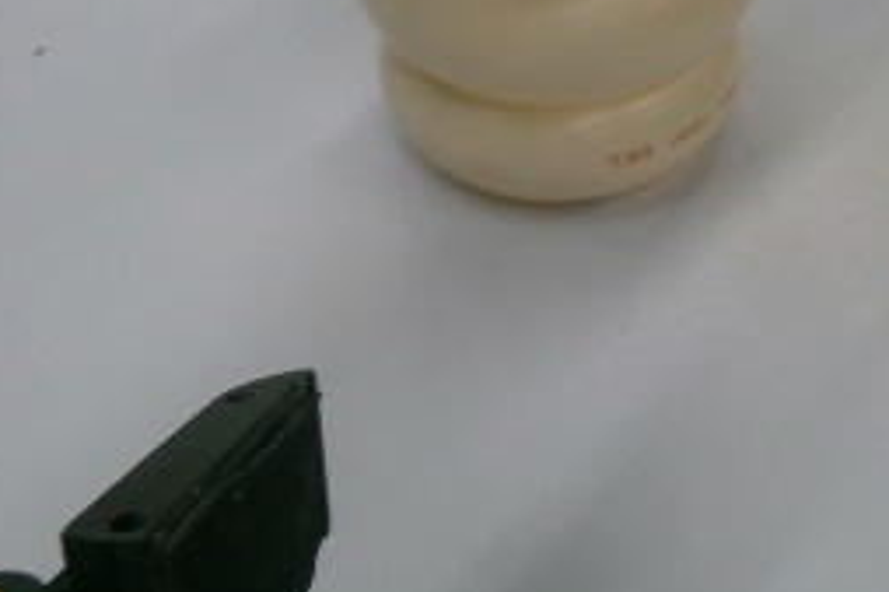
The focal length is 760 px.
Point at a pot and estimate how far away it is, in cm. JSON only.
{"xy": [561, 85], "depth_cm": 17.3}
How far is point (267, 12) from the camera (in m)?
0.27
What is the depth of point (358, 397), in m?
0.18
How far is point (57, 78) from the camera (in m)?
0.25
